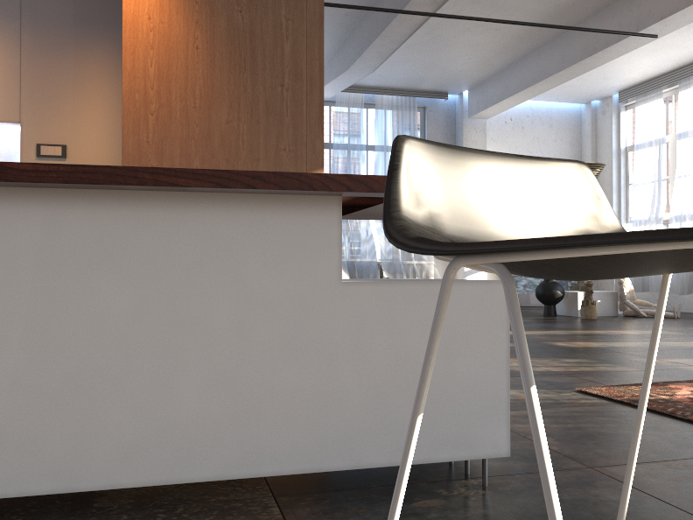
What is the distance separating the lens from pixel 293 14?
14.4ft

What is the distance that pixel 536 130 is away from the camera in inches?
585

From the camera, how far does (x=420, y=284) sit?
2.34 m

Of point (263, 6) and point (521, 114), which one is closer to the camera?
point (263, 6)

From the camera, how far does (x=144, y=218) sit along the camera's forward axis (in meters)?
2.17

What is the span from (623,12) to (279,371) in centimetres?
837

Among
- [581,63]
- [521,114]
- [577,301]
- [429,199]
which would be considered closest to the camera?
[429,199]

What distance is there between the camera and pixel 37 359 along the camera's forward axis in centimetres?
210

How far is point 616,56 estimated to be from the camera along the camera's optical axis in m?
9.81

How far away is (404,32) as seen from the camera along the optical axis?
907cm

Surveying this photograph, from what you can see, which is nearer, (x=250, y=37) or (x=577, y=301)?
(x=250, y=37)

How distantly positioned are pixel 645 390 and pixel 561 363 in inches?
194

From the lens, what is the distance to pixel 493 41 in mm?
10947

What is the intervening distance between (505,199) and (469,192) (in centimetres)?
6

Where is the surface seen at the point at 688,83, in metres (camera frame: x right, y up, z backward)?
(5.47, 2.83, -12.01)

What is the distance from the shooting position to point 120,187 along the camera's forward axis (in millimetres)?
2094

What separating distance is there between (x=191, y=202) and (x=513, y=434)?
69.5 inches

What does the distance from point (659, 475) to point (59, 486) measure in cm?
185

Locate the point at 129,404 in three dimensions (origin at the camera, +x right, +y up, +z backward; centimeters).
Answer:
(-58, -39, -215)

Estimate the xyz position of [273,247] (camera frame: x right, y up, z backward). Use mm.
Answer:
(-207, 36, -2240)

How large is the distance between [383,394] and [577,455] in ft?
3.19

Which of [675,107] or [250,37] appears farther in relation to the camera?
[675,107]

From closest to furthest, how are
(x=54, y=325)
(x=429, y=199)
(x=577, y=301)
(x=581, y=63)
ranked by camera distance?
(x=429, y=199) → (x=54, y=325) → (x=581, y=63) → (x=577, y=301)
